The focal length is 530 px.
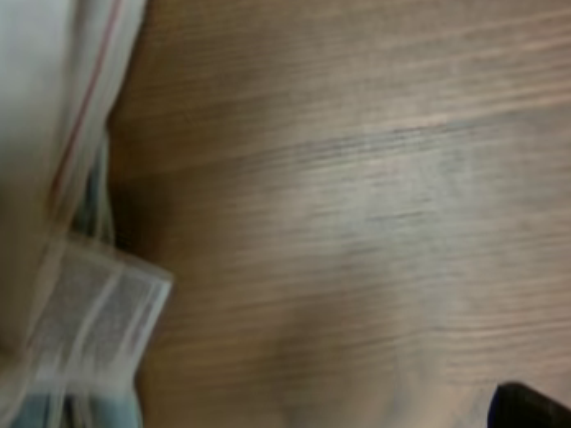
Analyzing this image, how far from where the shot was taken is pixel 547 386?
186 mm

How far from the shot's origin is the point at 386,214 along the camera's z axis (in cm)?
18.3

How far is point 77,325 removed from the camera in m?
0.13

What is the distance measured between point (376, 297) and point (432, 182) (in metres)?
0.04

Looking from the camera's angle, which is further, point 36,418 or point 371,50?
point 371,50

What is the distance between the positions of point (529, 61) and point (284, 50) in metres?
0.08

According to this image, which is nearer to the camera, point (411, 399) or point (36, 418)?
point (36, 418)

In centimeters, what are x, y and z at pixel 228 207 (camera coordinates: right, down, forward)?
(-2.0, -0.2, 18.2)

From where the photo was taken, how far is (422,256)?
0.18m

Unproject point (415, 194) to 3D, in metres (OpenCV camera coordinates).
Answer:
(0.043, -0.007, 0.183)

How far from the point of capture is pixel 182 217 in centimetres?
18.2

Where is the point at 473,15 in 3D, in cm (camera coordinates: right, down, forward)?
(6.2, -6.6, 18.2)

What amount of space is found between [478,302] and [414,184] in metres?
0.04

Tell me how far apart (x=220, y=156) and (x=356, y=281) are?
0.206 ft

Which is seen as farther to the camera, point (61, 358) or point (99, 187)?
point (99, 187)

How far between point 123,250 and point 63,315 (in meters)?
0.06

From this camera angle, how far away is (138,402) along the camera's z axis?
18.3 centimetres

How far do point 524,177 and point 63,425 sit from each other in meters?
0.16

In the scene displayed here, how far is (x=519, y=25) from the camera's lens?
0.597 feet

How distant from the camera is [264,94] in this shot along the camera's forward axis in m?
0.18

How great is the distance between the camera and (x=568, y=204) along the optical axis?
0.604 feet
